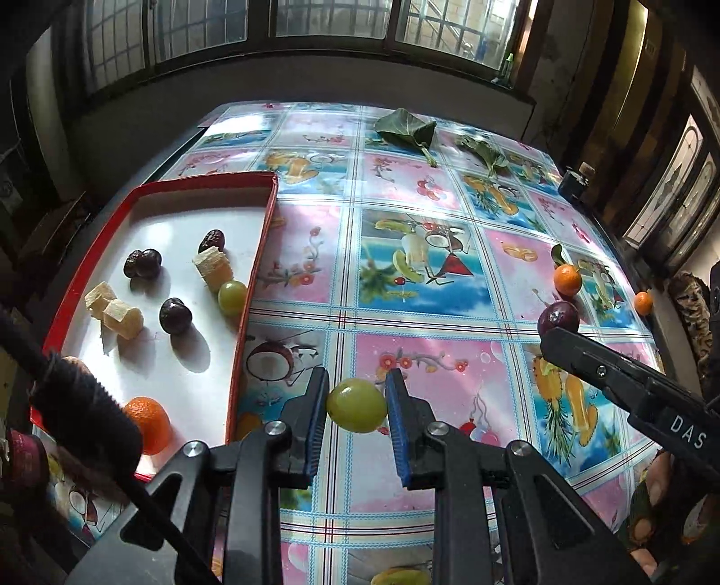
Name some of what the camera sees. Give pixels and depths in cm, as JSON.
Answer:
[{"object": "tabletop", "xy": [423, 279], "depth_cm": 24.2}, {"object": "green grape", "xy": [356, 405], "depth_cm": 10.7}, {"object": "red tray", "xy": [252, 288], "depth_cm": 18.3}]

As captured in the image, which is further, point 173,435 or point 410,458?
point 173,435

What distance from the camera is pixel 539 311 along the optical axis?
0.238m

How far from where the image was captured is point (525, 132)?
1.087 m

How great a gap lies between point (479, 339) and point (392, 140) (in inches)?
15.03

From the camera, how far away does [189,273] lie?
21.5 centimetres

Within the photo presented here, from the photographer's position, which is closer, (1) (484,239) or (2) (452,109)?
(1) (484,239)

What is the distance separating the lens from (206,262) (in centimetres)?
18.8

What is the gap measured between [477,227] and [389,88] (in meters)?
1.121

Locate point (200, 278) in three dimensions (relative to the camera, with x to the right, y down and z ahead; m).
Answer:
(-0.137, -0.022, 0.214)

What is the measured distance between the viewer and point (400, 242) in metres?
0.266

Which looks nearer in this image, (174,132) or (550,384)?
(550,384)

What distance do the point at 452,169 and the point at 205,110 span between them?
1295mm

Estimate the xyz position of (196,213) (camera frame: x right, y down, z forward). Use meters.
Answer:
(-0.181, -0.102, 0.262)

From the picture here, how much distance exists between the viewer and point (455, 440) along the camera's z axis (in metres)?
0.075

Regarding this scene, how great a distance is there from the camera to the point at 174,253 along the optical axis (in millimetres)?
228

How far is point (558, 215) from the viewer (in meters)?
0.369

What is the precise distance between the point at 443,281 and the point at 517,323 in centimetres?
8.2
